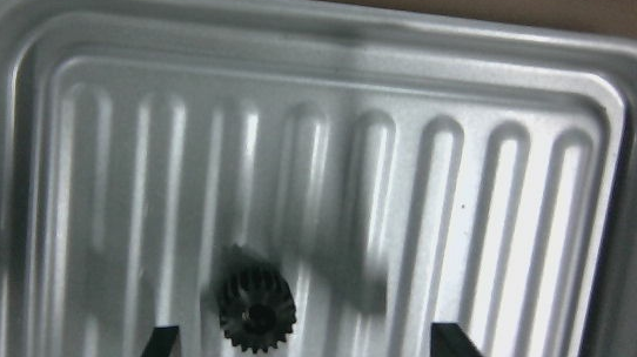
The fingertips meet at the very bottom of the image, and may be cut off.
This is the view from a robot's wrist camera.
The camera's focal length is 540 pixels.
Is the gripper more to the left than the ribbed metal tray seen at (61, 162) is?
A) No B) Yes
A) No
